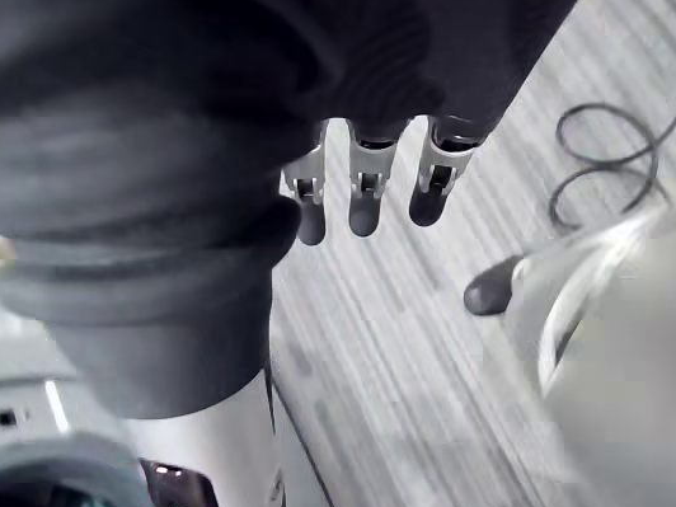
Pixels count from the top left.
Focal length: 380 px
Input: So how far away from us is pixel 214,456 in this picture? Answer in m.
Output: 0.061 m.
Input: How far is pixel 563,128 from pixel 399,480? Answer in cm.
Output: 58.8 cm.
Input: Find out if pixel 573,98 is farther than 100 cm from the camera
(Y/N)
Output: N.
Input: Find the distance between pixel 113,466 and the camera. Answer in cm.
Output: 40.4 cm.
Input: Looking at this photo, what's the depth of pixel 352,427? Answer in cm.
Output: 64.6 cm.
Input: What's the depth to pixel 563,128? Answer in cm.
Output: 54.9 cm.
